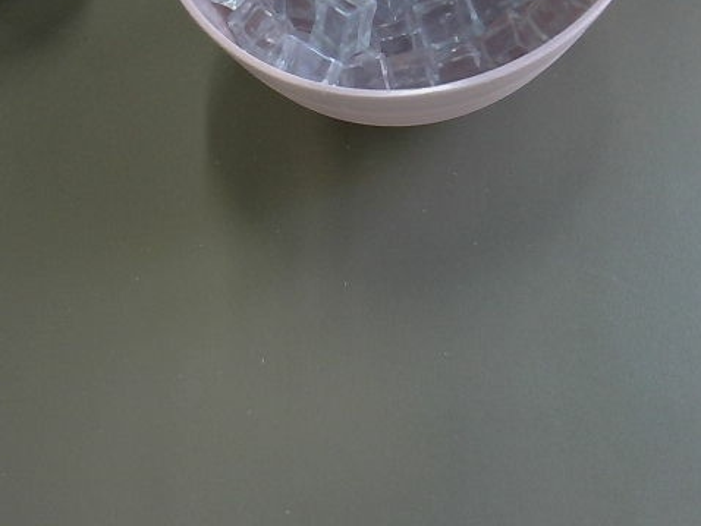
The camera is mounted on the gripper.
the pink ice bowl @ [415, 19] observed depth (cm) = 29.5
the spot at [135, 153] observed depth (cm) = 35.6
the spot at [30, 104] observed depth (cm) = 36.9
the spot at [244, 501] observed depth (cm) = 31.1
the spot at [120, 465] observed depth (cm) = 32.1
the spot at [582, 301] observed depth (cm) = 31.4
